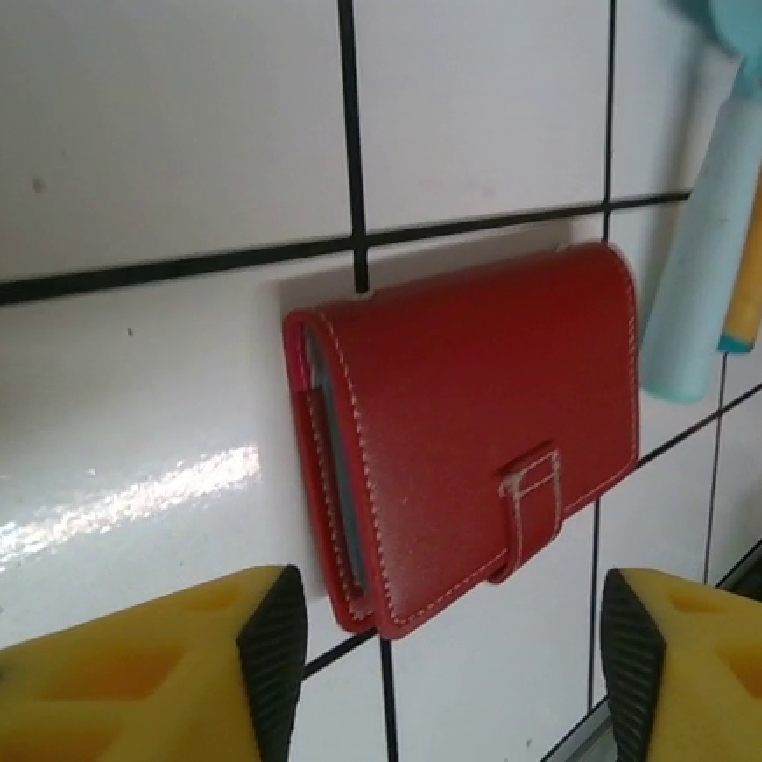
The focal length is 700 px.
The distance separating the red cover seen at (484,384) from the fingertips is 76 mm.
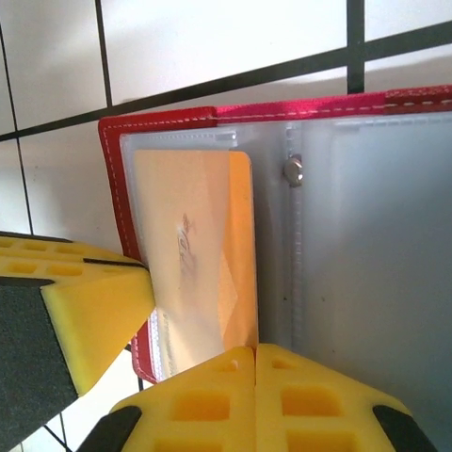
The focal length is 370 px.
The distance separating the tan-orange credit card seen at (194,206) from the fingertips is 45 mm.
